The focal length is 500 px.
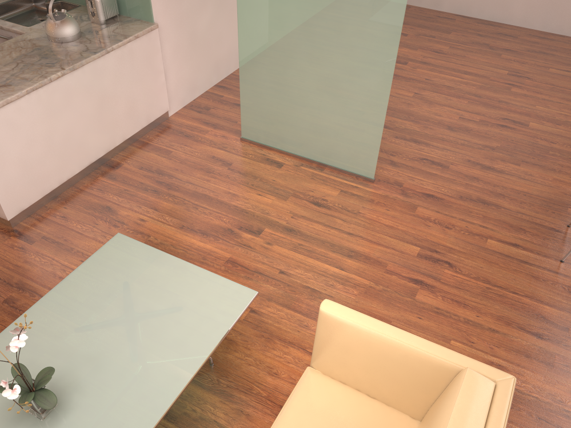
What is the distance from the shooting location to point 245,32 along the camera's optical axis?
414cm

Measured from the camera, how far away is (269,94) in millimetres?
4361

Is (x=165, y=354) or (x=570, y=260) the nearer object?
(x=165, y=354)

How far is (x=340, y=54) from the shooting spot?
386cm

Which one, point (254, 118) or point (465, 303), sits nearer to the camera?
point (465, 303)

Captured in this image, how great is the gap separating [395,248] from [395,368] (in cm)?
164

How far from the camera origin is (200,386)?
2.77 m

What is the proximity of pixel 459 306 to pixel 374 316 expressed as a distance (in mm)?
588

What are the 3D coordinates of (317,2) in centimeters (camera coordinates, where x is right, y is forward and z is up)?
(23, 373, 149)

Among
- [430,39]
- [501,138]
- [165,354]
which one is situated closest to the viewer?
[165,354]

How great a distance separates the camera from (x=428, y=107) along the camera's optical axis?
17.7ft

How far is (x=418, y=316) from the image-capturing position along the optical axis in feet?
10.6

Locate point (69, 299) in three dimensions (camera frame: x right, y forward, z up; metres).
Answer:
(-1.09, 2.52, -0.43)

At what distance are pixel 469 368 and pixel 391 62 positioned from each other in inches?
95.4

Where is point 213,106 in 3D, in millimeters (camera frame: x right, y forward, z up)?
(-734, 5265, 1088)

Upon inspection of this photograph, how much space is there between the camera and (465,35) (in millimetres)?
6959

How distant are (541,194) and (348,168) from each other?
5.34 feet

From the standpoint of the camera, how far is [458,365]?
2.02 metres

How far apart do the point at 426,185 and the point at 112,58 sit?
109 inches

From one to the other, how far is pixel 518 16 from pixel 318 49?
4.67 metres

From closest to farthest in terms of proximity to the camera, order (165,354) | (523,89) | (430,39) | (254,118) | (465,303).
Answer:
1. (165,354)
2. (465,303)
3. (254,118)
4. (523,89)
5. (430,39)

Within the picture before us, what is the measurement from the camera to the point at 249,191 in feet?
13.8
